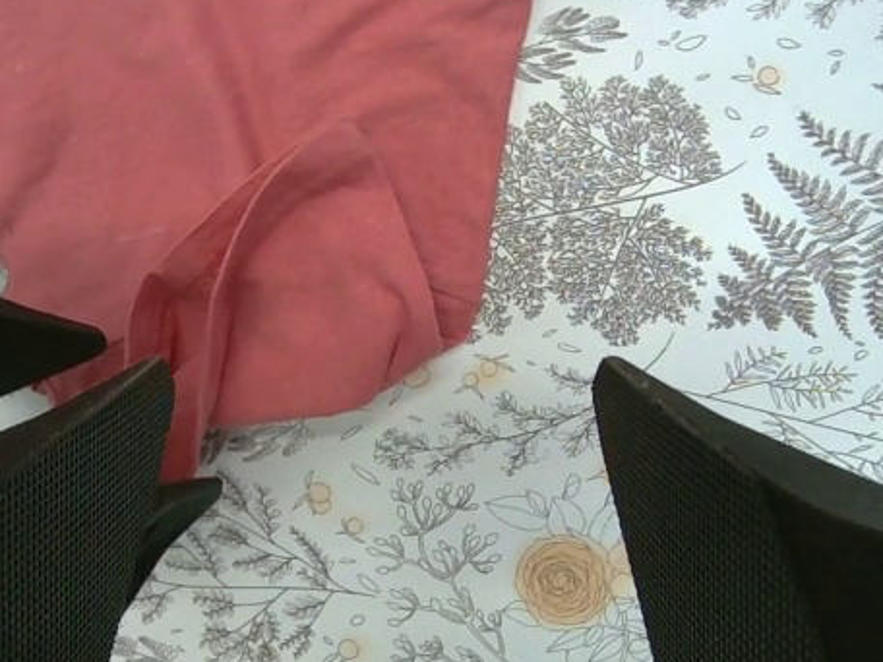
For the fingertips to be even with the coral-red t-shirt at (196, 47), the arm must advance 19.9 centimeters.
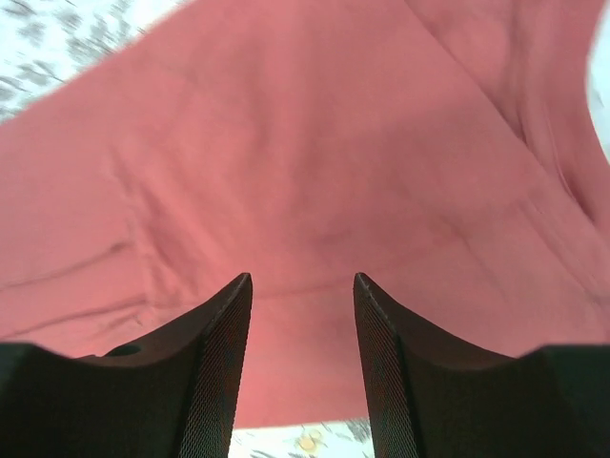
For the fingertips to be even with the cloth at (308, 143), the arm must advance 8.2 centimeters.
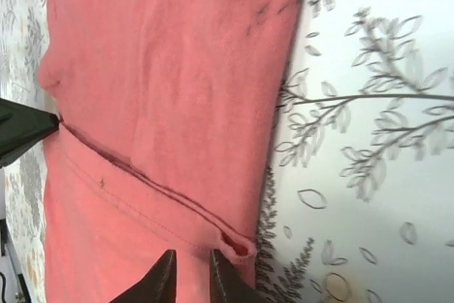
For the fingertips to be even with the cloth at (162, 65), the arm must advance 7.5 centimeters.
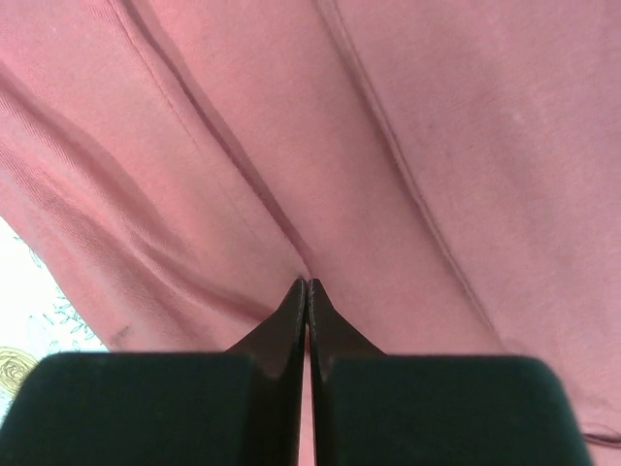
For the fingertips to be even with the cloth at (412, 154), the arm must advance 2.2 centimeters.
